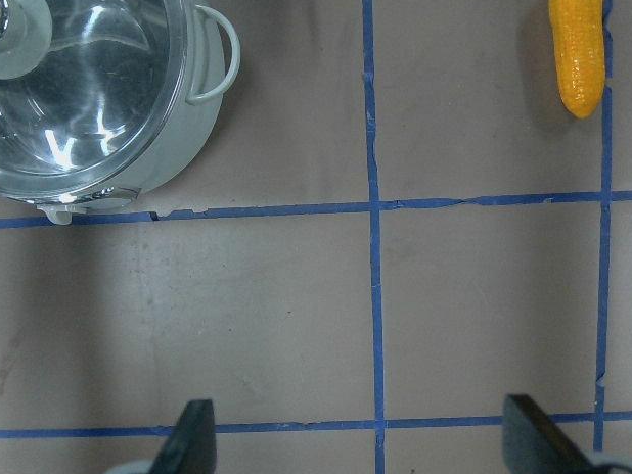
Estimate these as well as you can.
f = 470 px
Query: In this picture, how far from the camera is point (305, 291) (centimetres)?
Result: 50.2cm
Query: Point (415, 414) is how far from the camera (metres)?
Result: 0.513m
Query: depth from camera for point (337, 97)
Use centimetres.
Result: 47.6cm
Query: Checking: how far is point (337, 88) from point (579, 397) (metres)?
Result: 0.417m
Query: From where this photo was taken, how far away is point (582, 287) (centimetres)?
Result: 48.9cm
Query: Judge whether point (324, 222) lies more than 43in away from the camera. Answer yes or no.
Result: no
